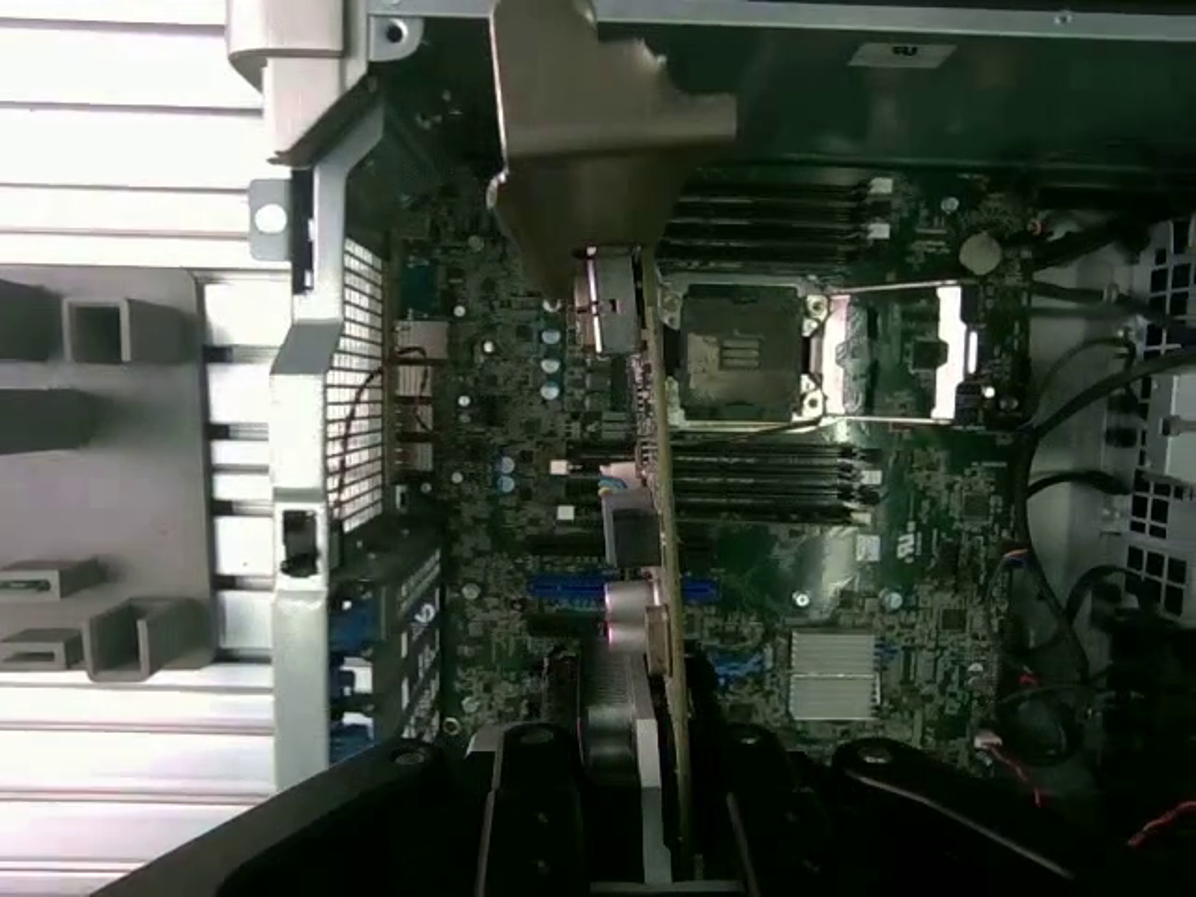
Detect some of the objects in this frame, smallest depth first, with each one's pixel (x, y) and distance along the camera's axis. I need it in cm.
1. black cable: [1181, 357], 28.8 cm
2. black cable: [1178, 329], 34.1 cm
3. black cable: [1088, 580], 34.8 cm
4. black cable: [1013, 559], 35.0 cm
5. black memory slot: [669, 249], 35.2 cm
6. black cable: [1069, 247], 36.2 cm
7. green computer motherboard: [920, 524], 36.4 cm
8. silver heatsink: [832, 673], 36.4 cm
9. black cable: [1105, 483], 37.2 cm

